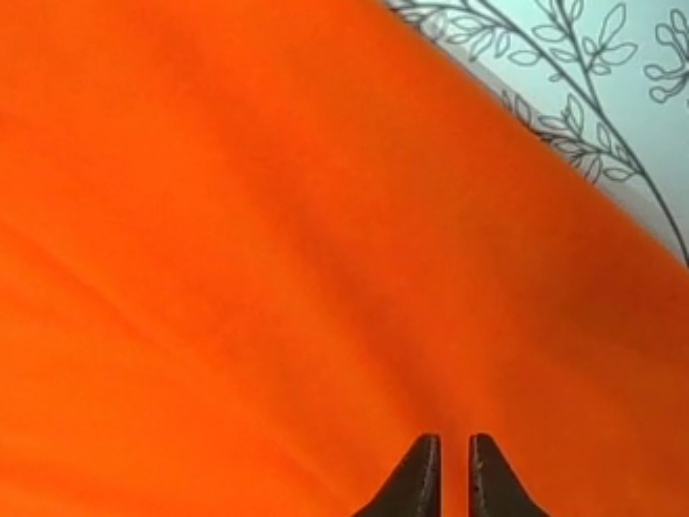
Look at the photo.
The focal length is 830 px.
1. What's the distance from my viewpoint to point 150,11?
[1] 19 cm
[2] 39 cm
[1]
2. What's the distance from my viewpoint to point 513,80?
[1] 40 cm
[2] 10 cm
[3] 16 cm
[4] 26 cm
[3]
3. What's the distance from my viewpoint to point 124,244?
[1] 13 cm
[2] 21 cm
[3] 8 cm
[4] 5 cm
[2]
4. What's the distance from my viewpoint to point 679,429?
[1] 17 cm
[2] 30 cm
[1]
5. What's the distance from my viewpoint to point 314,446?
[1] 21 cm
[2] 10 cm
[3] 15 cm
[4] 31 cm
[1]
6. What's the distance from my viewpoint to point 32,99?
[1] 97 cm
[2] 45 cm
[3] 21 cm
[3]
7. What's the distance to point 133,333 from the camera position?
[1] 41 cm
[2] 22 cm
[2]
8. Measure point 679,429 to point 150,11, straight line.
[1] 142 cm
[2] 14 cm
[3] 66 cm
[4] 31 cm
[2]
